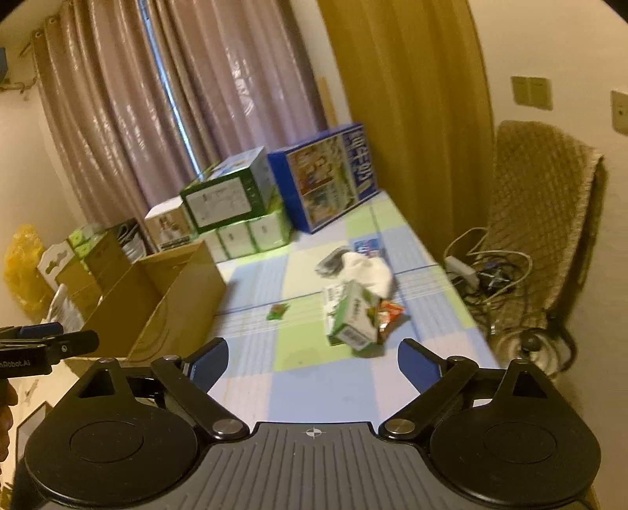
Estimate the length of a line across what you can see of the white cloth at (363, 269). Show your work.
True span ≈ 9.5 cm
Endpoints: (342, 261), (392, 282)
Span in the image = sqrt((392 - 342)^2 + (282 - 261)^2) = 54 px
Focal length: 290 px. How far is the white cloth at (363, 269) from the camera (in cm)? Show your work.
Distance = focal length * true span / span in the image = 290 * 9.5 / 54 = 51.0 cm
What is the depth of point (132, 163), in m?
1.525
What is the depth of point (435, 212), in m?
0.970
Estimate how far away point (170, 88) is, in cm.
131.0
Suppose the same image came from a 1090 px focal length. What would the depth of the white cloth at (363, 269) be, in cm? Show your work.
Distance = focal length * true span / span in the image = 1090 * 9.5 / 54 = 191.8 cm
